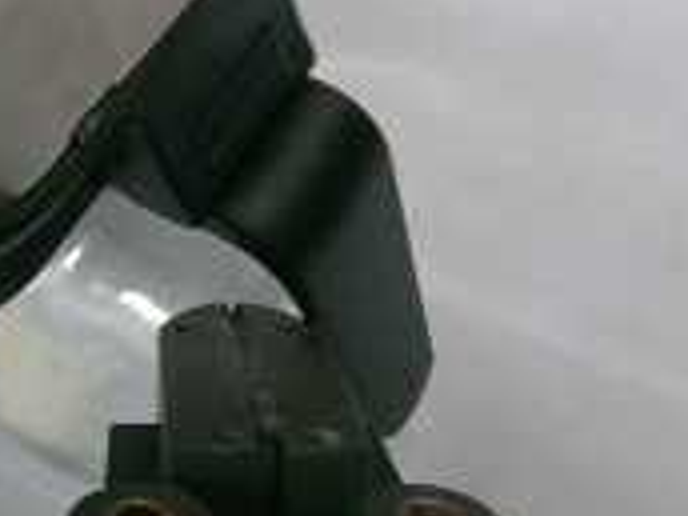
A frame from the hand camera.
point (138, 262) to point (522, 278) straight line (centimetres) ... 7.1
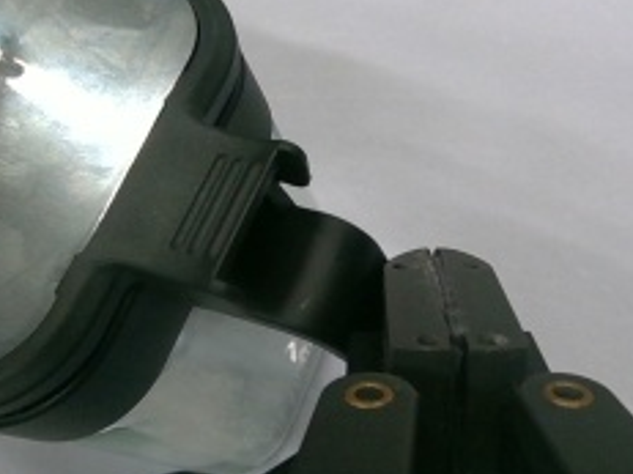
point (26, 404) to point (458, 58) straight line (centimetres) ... 16.0
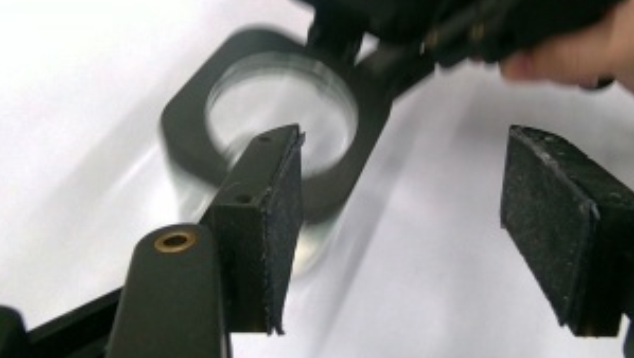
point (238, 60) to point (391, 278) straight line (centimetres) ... 13.2
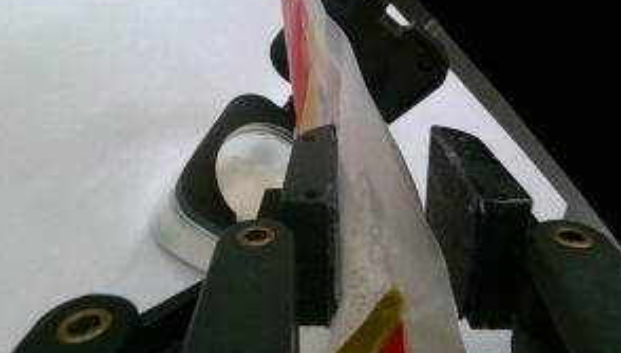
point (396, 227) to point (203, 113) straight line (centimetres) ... 25.2
